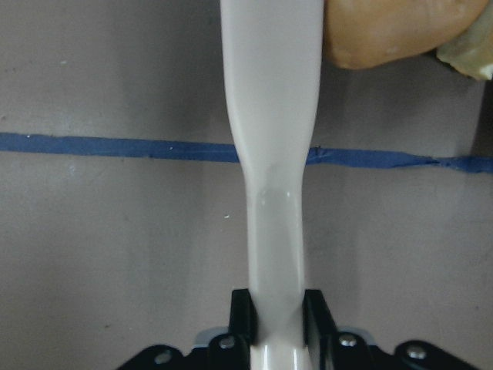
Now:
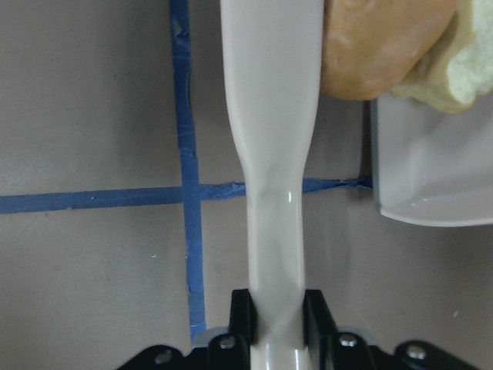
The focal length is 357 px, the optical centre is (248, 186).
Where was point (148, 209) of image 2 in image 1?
[226, 166]
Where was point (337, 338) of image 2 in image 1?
on the gripper
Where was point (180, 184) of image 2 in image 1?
hidden
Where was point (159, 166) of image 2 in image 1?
hidden
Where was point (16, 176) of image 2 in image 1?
[96, 116]
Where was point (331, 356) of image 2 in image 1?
on the gripper
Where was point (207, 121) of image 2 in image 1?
hidden
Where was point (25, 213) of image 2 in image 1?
[100, 157]
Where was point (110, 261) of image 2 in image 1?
[180, 217]
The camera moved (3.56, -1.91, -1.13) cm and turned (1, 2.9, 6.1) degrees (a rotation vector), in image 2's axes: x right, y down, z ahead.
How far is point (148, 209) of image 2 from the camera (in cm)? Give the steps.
Same point in image 1: (226, 166)
Lens distortion: small
With the camera's turn undone = (226, 166) rotated by (-1, -2.9, -6.1) degrees = (206, 176)
Disparity in x = 206 − 148 = 58 px
Pixels from centre = 206 − 248 = -42 px
Depth = (focal length × move right − pixels from centre × move ahead) ÷ disparity = (357 × 3.56 − (-42) × (-1.13)) ÷ 58 = (1270.92 − 47.46) ÷ 58 = 1223.46 ÷ 58 = 21.1 cm
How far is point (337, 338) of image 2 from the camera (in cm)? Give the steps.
Same point in image 1: it moves with the camera, so can't triangulate
Estimated depth ≈ 11.3 cm
